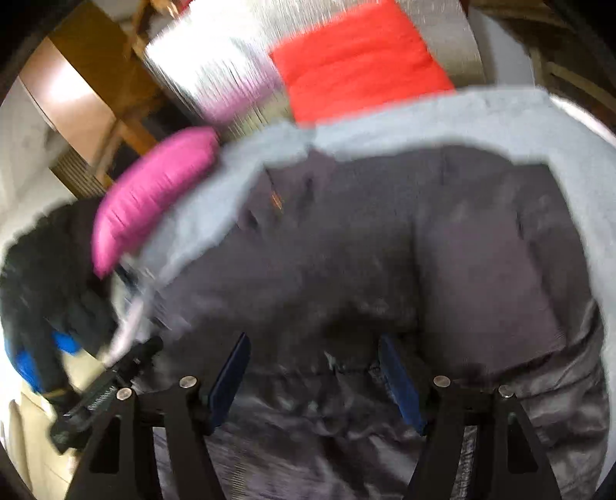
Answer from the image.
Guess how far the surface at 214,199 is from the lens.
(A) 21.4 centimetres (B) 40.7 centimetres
(B)
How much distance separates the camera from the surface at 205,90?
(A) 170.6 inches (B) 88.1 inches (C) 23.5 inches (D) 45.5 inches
(C)
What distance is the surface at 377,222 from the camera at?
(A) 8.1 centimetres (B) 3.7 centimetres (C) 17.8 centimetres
(C)
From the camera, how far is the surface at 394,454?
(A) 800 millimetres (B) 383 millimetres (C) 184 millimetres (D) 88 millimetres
(D)
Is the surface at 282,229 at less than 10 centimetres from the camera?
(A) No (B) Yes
(A)
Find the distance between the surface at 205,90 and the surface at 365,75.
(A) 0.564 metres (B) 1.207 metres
(A)
